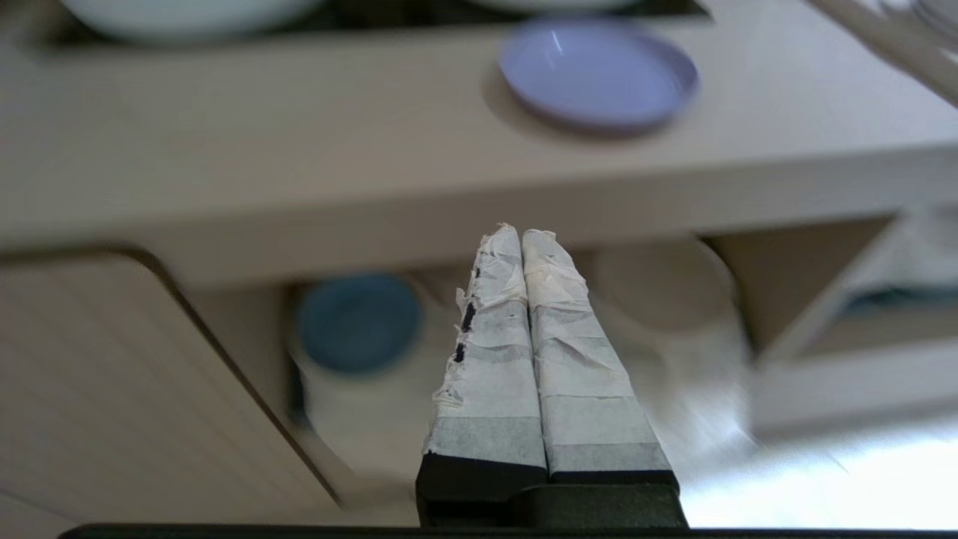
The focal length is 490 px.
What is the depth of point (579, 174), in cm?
41.3
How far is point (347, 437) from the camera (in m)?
0.730
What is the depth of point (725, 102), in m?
0.491
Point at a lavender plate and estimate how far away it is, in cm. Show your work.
Location: (593, 72)
Opposite edges: (501, 68), (698, 78)
Apparent size = √((698 − 501)² + (78 − 68)²) = 197 px
Actual size ≈ 19.3 cm
Distance = focal length × actual size ÷ apparent size = 490 × 19.3 ÷ 197 = 48.0 cm
